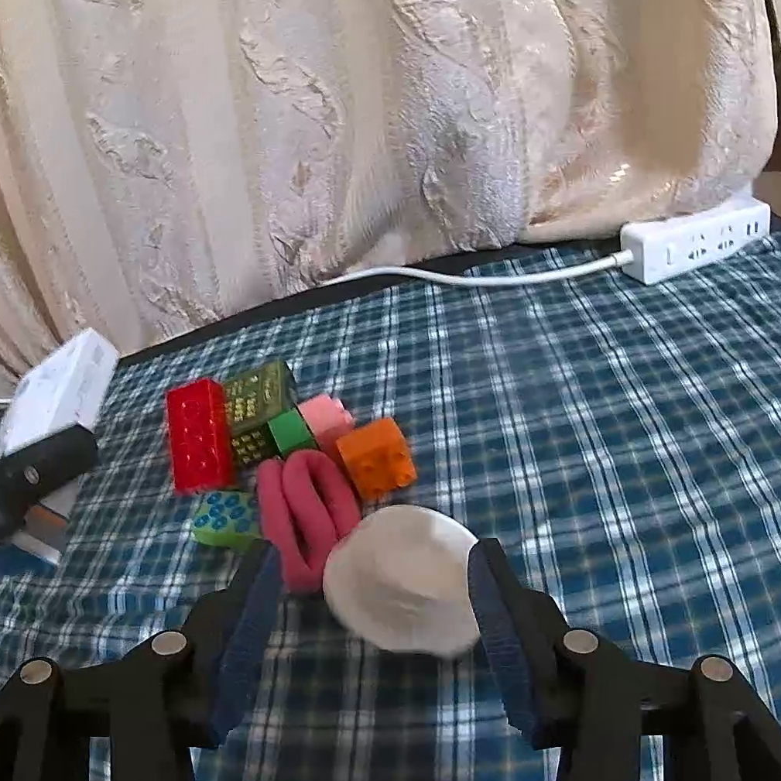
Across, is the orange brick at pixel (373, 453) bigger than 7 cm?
No
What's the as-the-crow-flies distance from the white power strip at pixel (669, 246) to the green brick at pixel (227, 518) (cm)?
37.5 cm
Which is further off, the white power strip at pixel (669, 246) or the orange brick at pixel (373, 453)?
The white power strip
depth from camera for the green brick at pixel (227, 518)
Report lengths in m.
0.248 m
